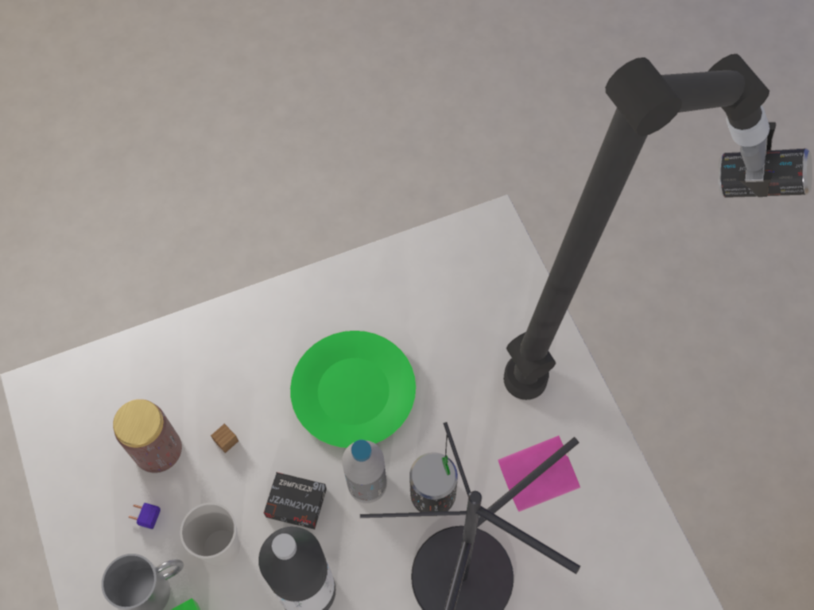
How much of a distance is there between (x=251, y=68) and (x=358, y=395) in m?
1.611

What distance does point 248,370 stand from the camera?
1793 mm

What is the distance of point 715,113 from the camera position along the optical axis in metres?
2.987

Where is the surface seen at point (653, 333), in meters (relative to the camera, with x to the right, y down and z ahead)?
(0.634, 0.075, 2.692)

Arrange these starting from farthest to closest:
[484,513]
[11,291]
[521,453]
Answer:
1. [11,291]
2. [521,453]
3. [484,513]

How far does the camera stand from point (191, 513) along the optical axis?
1576 mm

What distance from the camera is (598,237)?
1.342m

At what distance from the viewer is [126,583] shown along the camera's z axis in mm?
1635

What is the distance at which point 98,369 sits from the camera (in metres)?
1.797

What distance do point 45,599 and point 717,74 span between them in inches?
76.28

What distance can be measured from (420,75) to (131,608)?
76.61 inches

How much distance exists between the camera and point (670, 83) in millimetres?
1136

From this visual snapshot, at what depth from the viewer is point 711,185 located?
2.883 meters

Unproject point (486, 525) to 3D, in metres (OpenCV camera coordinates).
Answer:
(0.127, 0.352, 1.670)

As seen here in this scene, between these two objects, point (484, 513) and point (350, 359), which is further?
point (350, 359)

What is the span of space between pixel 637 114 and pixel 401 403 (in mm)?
784

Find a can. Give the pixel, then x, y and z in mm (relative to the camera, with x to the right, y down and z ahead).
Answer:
(432, 484), at (39, 272, 1588)

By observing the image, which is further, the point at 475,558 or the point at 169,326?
the point at 169,326

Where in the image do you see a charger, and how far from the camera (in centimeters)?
[147, 515], 166.4 centimeters
